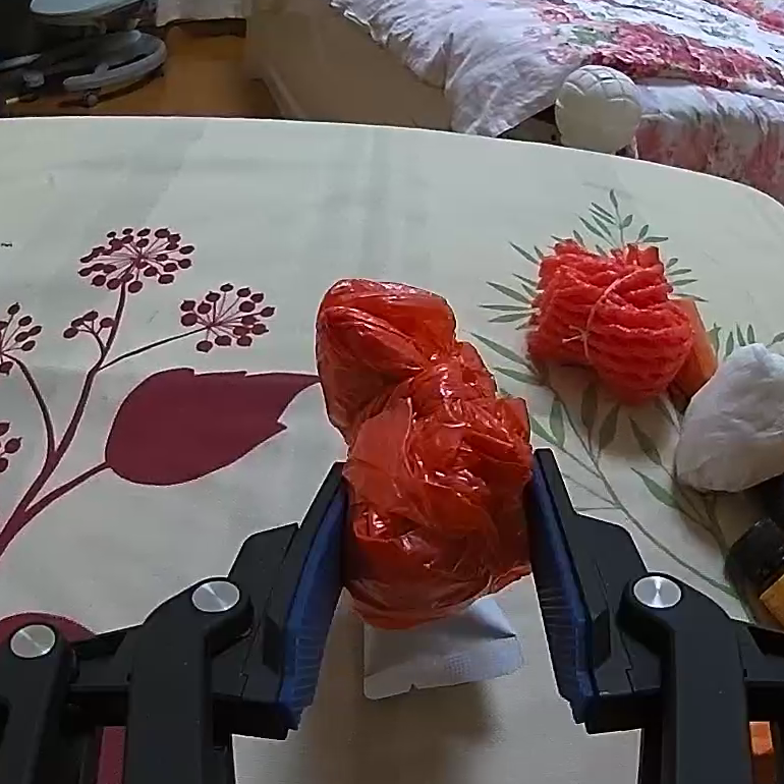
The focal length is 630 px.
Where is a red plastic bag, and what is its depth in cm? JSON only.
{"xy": [421, 454], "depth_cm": 10.1}
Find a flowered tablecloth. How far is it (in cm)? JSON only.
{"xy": [23, 210], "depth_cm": 29.0}
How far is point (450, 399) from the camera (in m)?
0.110
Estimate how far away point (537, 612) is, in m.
0.174
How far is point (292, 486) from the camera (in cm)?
19.6
